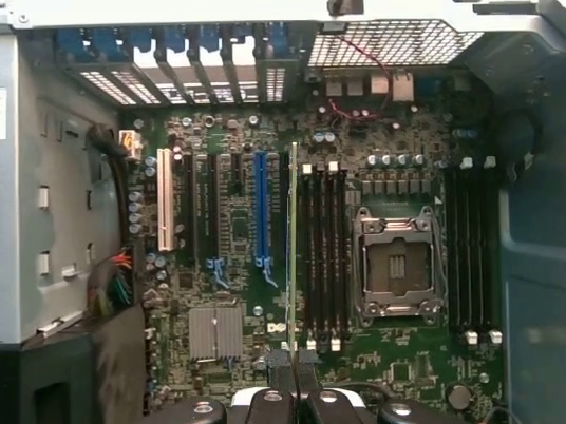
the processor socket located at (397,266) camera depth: 36 centimetres
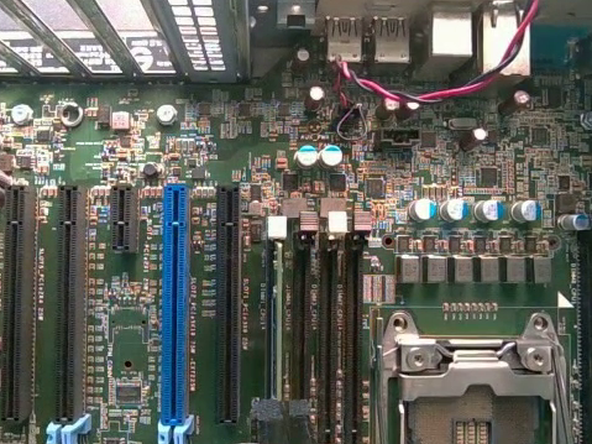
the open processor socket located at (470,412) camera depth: 19 centimetres
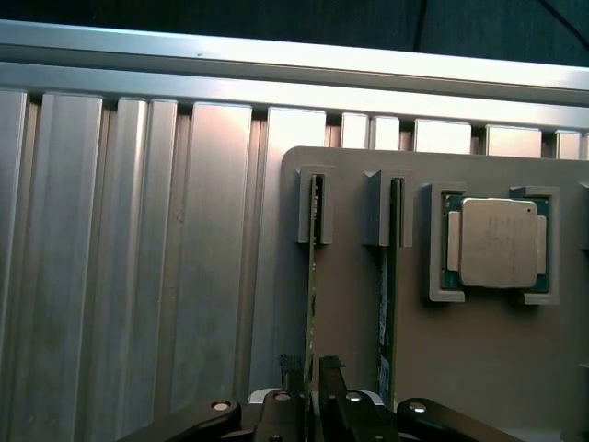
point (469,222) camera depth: 17 centimetres
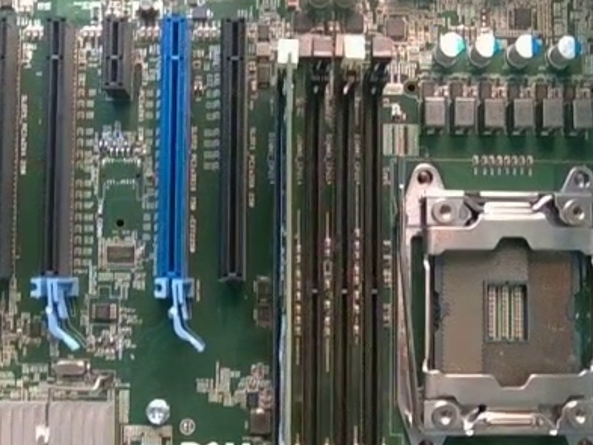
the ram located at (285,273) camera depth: 20 centimetres
